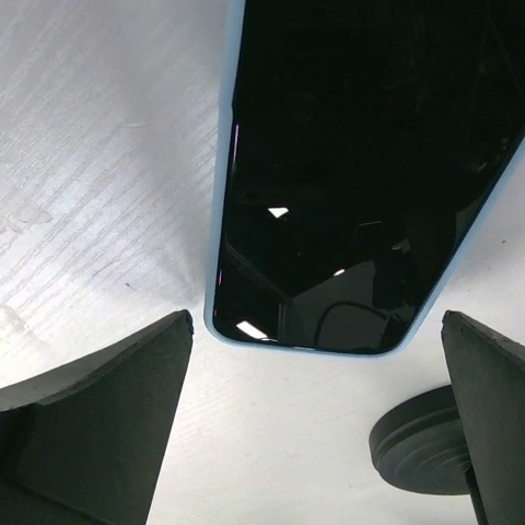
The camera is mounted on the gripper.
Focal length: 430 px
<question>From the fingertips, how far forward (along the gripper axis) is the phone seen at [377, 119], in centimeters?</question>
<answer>Roughly 1.5cm ahead of the tips.</answer>
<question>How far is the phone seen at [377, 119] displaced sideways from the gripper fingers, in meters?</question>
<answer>From here, 0.016m to the right.</answer>
